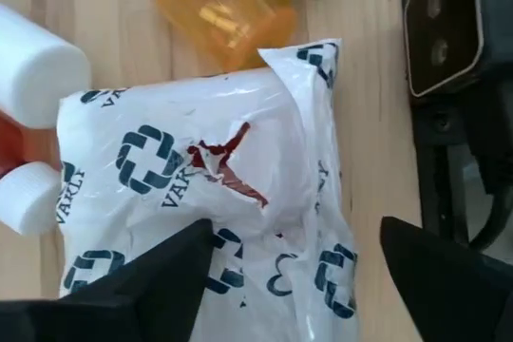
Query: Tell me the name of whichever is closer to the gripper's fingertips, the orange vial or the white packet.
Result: The white packet.
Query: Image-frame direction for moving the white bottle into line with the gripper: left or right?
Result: Right.
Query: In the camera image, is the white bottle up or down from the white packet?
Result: Up.
